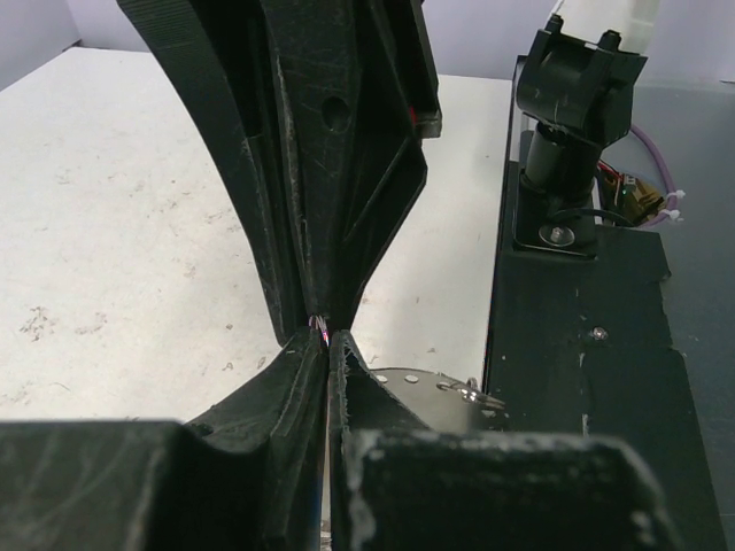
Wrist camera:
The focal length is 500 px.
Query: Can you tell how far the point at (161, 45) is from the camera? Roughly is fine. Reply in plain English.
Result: The range from the camera to the point at (161, 45) is 13 cm.
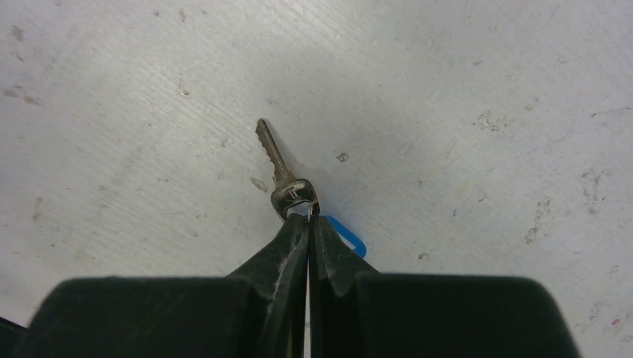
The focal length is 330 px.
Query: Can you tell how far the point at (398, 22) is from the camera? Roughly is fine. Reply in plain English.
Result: The range from the camera to the point at (398, 22) is 14 cm.
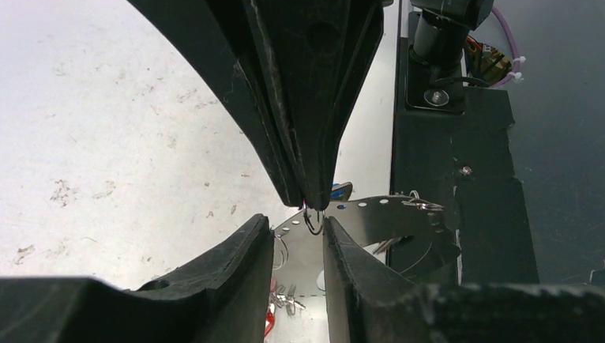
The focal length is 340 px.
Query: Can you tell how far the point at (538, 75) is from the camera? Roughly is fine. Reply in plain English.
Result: The range from the camera to the point at (538, 75) is 44 cm.
